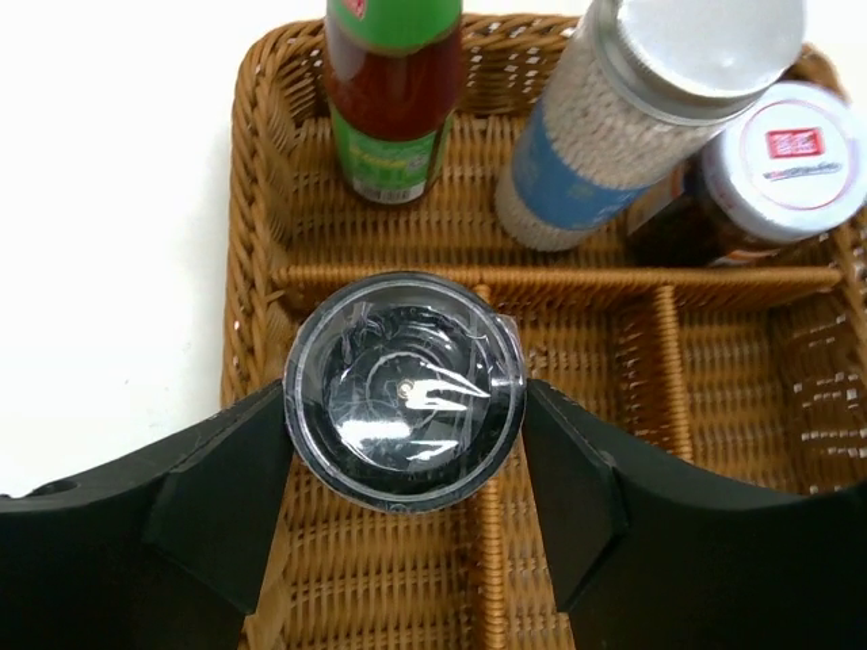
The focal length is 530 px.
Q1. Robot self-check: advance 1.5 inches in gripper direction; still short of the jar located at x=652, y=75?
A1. yes

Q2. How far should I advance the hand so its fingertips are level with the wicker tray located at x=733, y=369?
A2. 3.3 inches

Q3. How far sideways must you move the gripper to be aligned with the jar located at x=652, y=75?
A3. right 2.6 inches

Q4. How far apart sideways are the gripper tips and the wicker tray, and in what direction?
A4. right 6.8 inches

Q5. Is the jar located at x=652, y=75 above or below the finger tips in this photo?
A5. above

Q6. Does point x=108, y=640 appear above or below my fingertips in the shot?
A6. below

